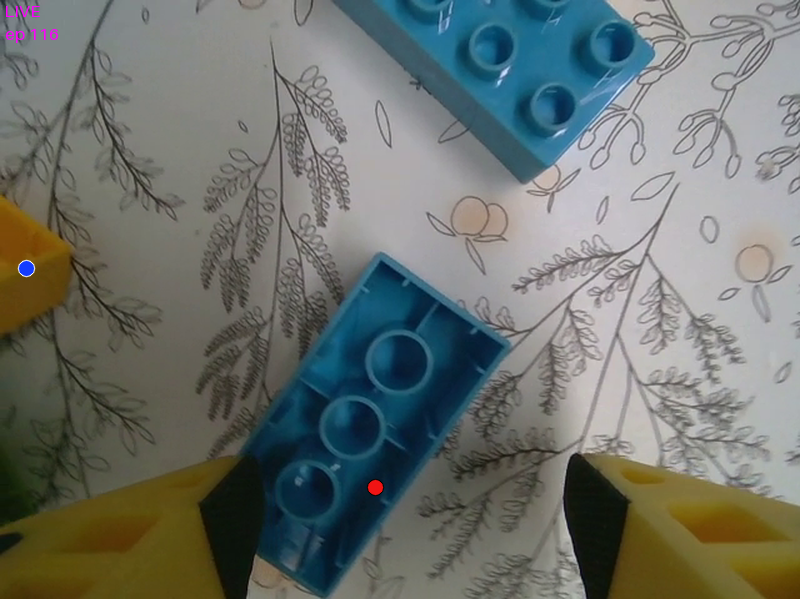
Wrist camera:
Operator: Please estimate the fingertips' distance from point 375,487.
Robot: 0.011 metres.
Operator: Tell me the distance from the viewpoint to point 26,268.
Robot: 0.099 metres.
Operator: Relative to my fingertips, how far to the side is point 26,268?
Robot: 0.080 metres to the left.
